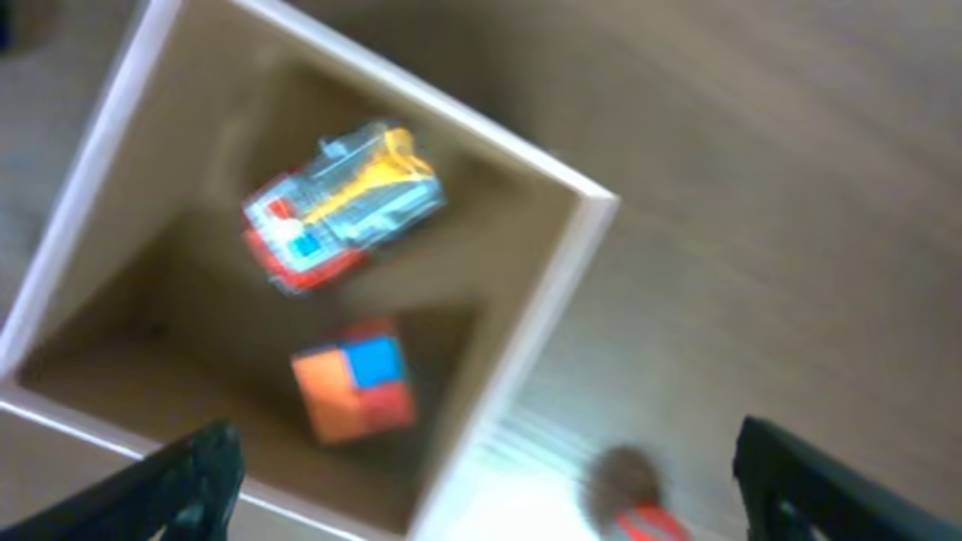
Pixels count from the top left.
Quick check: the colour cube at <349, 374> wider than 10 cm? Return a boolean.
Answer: false
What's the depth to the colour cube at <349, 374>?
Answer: The depth is 10.2 in.
